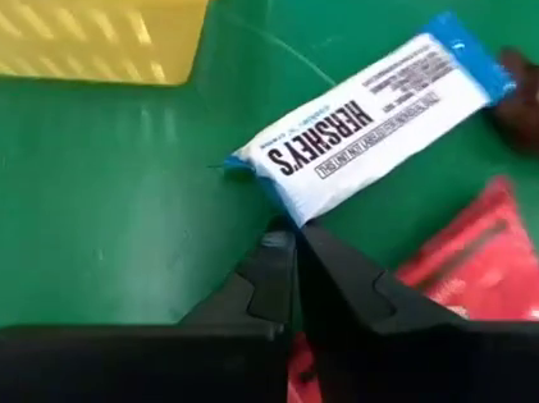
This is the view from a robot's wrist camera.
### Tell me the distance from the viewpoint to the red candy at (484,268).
~108 millimeters.

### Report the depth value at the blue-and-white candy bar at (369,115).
~112 millimeters.

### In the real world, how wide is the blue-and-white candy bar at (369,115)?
~28 millimeters.

